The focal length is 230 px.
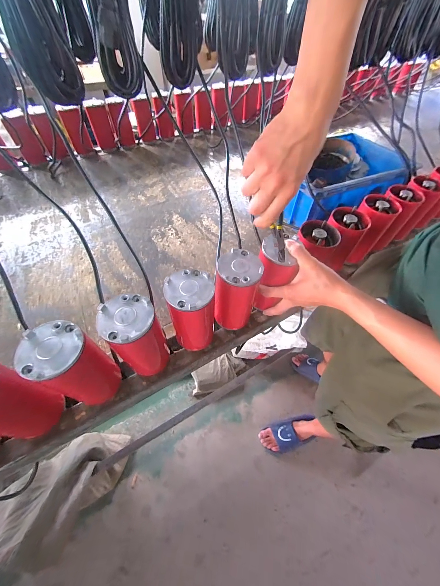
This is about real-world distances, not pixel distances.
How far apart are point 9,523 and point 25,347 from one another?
0.862 metres

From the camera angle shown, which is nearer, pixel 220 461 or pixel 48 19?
pixel 48 19

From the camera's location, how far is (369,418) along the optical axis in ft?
1.577

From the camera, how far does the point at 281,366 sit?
50.13 inches

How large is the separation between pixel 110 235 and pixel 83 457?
86.6 cm

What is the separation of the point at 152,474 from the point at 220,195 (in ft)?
3.883

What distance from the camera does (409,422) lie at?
1.360ft

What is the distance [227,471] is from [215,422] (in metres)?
0.203

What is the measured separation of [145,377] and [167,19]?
0.615 metres

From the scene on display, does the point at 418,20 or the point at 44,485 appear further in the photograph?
the point at 44,485

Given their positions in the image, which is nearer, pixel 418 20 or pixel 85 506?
pixel 418 20

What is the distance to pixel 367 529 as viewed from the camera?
33.73 inches

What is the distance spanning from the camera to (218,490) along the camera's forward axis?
0.991 metres

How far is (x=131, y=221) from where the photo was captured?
2.336 feet

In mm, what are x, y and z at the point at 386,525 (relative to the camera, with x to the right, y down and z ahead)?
(642, 899, 879)

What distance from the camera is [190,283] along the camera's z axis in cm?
34.7

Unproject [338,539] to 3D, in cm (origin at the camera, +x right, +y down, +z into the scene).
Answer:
(47.8, 99.8, 92.3)

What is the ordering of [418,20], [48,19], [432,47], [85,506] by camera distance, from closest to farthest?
1. [48,19]
2. [418,20]
3. [432,47]
4. [85,506]

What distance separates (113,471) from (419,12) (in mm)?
1858

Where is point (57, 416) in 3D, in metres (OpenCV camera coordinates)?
(-0.276, 0.211, 0.388)

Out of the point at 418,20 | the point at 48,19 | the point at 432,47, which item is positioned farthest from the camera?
the point at 432,47

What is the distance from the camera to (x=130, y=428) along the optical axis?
110.8 centimetres

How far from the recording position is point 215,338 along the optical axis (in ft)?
1.581
